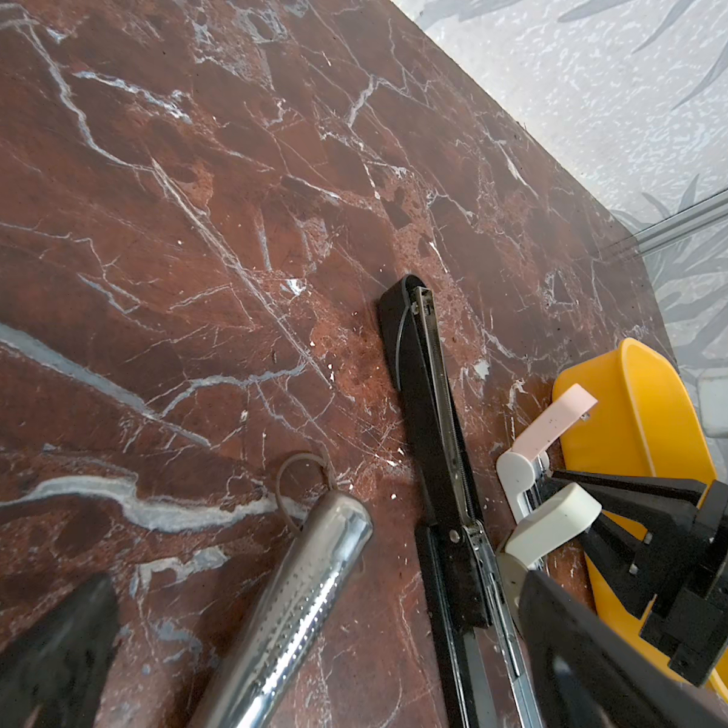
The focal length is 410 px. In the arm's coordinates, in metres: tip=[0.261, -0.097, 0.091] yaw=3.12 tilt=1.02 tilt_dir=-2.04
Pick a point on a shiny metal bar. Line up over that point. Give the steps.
Shiny metal bar: pixel (268, 653)
Spot straight below the gripper: (186, 581)
Error right in the image ≈ 0.022 m
Error up in the image ≈ -0.021 m
Image right, in the arm's axes = (cos(yaw), sin(yaw)) = (cos(3.12), sin(3.12)) = (-1.000, 0.022)
Image up, in the arm's axes = (-sin(yaw), cos(yaw)) = (-0.022, -1.000)
Move = error right · image right + error up · image up = 0.022 · (-1.000, 0.022) + (-0.021) · (-0.022, -1.000) = (-0.022, 0.021) m
New position = tip + move = (0.261, -0.097) + (-0.022, 0.021) = (0.239, -0.076) m
Distance to move = √((-0.022)² + 0.021²) = 0.030 m
Lined up before the move (within 0.02 m)? 0.030 ≥ 0.02, so no
